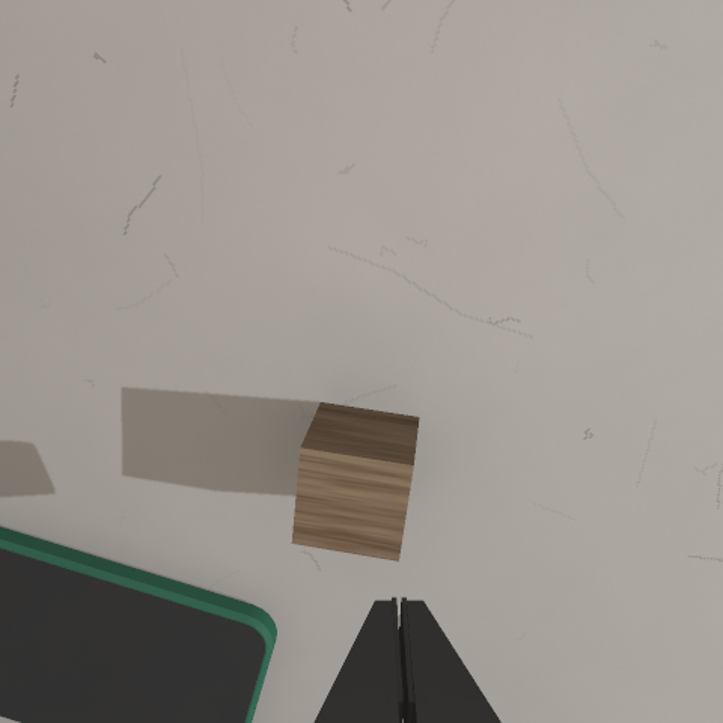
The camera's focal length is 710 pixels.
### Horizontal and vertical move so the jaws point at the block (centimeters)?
0.9 centimeters to the left / 1.4 centimeters up

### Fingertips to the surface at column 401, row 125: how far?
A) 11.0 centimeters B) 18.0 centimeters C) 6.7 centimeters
A

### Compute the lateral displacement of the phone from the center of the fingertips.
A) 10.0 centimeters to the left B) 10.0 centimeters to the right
A

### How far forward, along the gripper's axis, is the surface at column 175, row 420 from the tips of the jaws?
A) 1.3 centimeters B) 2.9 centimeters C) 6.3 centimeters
C

